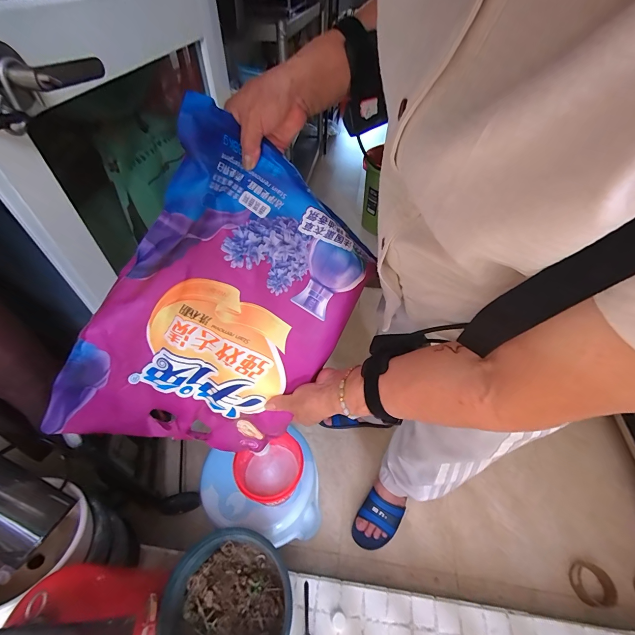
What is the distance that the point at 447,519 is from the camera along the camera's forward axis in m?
0.908

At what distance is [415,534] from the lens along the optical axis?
2.905ft

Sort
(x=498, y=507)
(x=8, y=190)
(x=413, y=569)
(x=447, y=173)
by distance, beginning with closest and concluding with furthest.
(x=447, y=173) < (x=8, y=190) < (x=413, y=569) < (x=498, y=507)

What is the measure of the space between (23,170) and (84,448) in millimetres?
461

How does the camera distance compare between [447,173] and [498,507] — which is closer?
[447,173]

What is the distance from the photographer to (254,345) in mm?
445

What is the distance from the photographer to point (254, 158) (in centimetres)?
38.9

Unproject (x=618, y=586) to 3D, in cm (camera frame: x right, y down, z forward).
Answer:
(78.4, 69.9, 81.0)

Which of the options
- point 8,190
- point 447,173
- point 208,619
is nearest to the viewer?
point 447,173

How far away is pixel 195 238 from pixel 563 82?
40.0cm

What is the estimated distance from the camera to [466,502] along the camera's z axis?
944 mm

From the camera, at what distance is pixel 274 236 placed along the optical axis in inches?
15.99

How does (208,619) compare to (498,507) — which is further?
(498,507)

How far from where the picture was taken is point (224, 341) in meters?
0.443

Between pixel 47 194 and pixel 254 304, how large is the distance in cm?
34.5

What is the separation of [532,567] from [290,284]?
102.5 centimetres

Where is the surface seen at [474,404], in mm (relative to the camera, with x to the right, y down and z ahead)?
(123, 68, 245)

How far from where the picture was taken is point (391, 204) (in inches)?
11.06

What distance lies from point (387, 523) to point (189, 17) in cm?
144.1

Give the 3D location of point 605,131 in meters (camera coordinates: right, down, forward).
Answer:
(0.095, -0.061, 0.103)

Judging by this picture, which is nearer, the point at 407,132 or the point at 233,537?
the point at 407,132

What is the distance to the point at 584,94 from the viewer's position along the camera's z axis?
4.15 inches

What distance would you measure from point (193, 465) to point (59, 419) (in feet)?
2.181
